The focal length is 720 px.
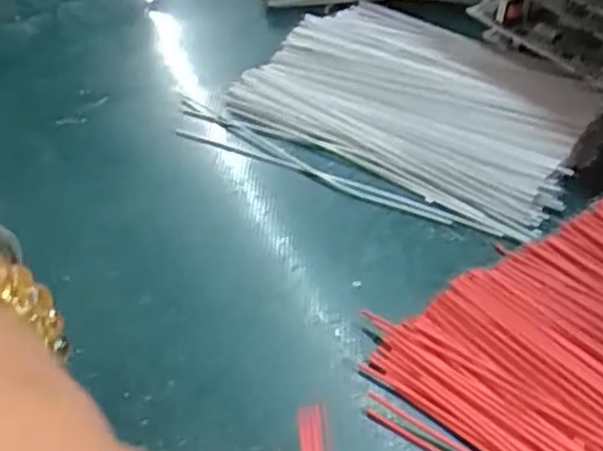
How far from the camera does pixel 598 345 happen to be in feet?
0.650

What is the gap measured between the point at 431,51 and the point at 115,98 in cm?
14.0

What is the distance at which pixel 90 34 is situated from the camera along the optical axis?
36.6cm

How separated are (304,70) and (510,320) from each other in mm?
153

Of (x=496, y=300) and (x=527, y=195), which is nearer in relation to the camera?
(x=496, y=300)

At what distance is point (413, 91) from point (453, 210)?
0.063 m

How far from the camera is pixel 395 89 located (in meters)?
0.299

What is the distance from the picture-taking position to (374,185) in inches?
10.65

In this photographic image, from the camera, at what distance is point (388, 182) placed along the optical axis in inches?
10.65

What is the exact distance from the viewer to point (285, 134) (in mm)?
298

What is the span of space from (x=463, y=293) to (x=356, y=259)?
4.0cm

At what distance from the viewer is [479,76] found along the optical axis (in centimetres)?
30.2

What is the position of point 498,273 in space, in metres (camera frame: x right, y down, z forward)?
(0.060, 0.015, 0.221)

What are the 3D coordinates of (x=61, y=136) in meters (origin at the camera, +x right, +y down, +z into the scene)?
(-0.101, -0.037, 0.306)

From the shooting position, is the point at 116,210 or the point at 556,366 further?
the point at 116,210

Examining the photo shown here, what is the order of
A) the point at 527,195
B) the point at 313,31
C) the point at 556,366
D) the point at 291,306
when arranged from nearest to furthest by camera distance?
the point at 556,366 < the point at 291,306 < the point at 527,195 < the point at 313,31

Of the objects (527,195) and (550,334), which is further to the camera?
(527,195)

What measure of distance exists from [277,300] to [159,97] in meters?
0.134

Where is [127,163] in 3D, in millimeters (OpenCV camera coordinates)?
(-70, -25, 292)

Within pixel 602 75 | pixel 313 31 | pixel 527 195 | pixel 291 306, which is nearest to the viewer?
pixel 291 306

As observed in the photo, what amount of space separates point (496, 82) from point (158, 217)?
0.490 ft

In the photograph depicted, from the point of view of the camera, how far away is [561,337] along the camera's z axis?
0.662 ft

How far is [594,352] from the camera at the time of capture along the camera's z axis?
0.197m
